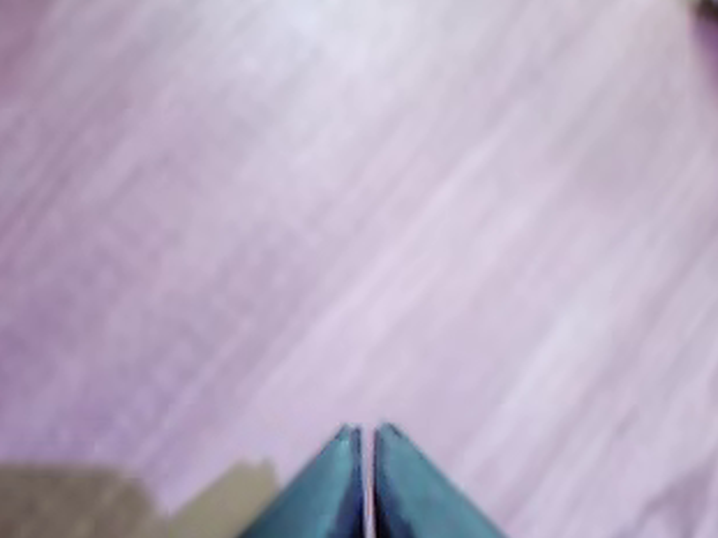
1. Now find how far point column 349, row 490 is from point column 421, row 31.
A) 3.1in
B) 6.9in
B
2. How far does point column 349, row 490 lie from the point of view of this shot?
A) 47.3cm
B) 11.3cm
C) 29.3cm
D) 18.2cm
B
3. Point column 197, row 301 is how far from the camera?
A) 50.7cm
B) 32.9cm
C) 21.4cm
C
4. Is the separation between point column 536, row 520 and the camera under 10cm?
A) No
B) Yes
A
